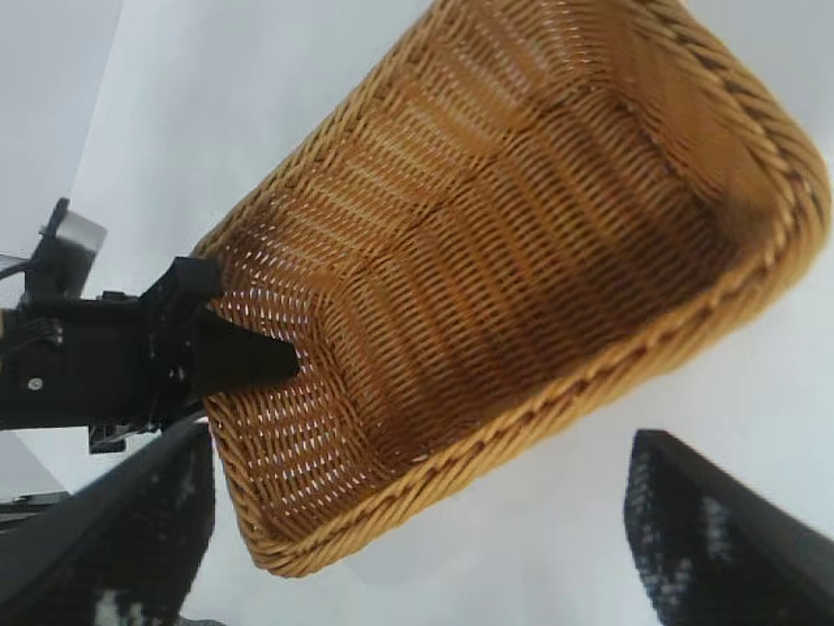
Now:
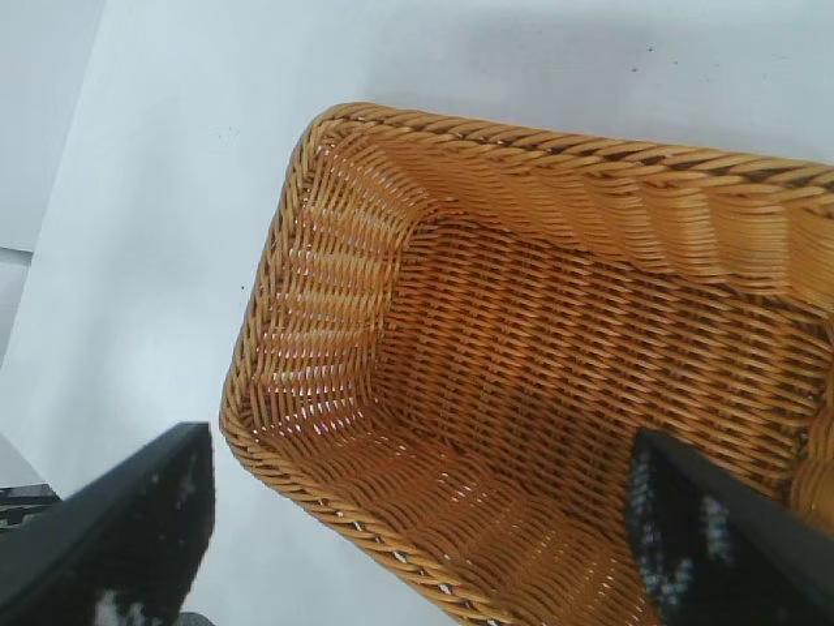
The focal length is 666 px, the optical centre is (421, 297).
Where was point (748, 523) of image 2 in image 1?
on the gripper
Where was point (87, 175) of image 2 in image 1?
[105, 187]
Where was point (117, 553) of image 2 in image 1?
on the gripper
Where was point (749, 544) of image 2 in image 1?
on the gripper
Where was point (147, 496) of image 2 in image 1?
on the gripper
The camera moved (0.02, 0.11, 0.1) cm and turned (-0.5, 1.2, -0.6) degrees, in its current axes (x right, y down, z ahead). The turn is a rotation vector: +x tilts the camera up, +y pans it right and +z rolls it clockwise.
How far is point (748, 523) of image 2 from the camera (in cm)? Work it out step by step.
Same point in image 1: it moves with the camera, so can't triangulate
Depth by eye ≈ 8.7 cm
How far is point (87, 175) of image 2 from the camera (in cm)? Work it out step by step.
Same point in image 1: (105, 187)
Lens distortion: small
With the camera's turn undone = (105, 187) rotated by (0.5, -1.2, 0.6) degrees = (88, 176)
Shift in x = 88 - 87 = 1 px, too small to triangulate
Depth by eye ≈ 60.5 cm
